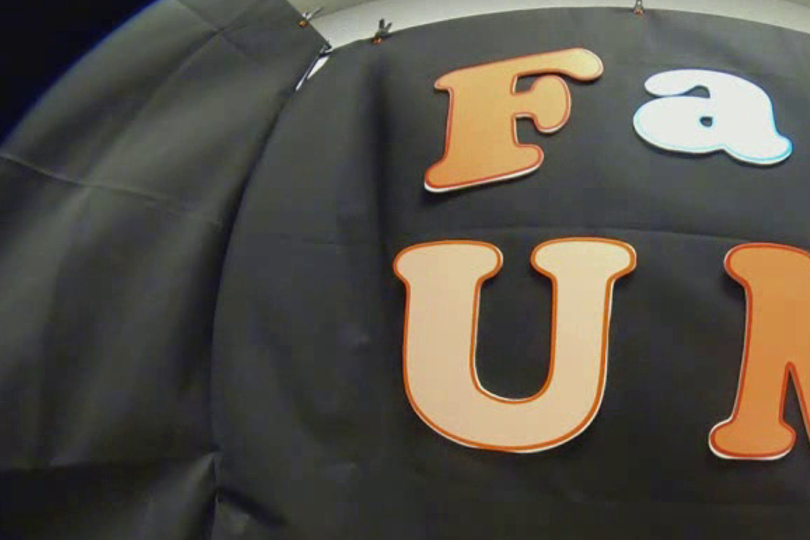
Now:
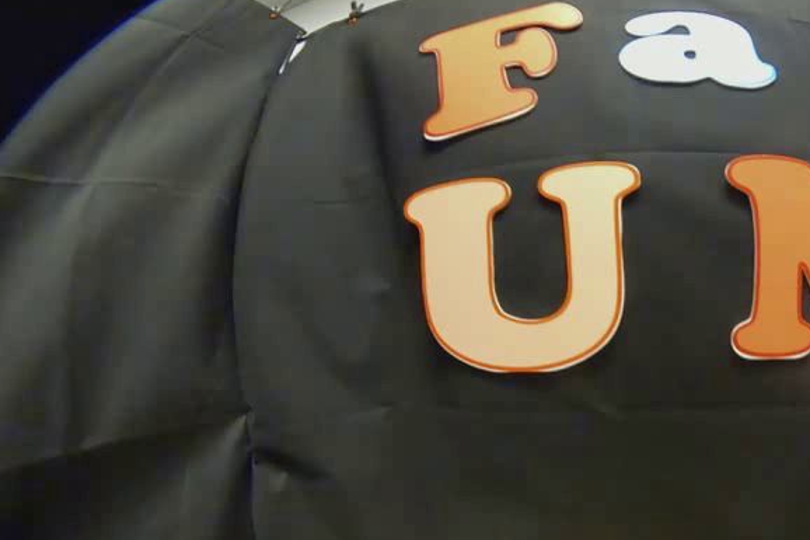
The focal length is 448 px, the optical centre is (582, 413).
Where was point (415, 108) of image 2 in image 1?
[420, 152]
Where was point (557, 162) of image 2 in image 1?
[554, 232]
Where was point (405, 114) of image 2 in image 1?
[410, 156]
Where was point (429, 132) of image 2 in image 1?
[430, 182]
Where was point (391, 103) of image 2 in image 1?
[398, 141]
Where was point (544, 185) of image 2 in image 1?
[537, 258]
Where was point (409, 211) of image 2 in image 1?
[399, 266]
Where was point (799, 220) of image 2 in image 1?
[793, 317]
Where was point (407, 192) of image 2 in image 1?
[399, 245]
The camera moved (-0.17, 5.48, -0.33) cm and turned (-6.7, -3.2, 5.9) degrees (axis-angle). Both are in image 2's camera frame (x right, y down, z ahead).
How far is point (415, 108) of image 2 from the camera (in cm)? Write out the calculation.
In image 1: (420, 152)
Lens distortion: too large to triangulate
Estimated depth ~ 51.5 cm
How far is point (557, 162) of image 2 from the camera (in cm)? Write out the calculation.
In image 1: (554, 232)
Lens distortion: too large to triangulate
Estimated depth ~ 51.7 cm
